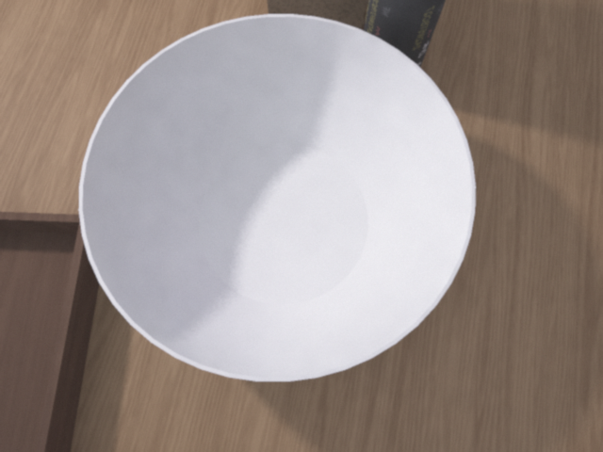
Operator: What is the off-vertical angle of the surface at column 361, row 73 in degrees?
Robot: Approx. 19°.
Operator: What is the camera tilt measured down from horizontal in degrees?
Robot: Approx. 72°.
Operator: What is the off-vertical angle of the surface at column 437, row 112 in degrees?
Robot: Approx. 6°.
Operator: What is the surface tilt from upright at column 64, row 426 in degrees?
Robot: Approx. 0°.
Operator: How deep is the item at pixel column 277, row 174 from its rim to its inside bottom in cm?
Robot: Approx. 8.6cm.
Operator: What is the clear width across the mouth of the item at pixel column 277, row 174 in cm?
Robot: Approx. 23.2cm.
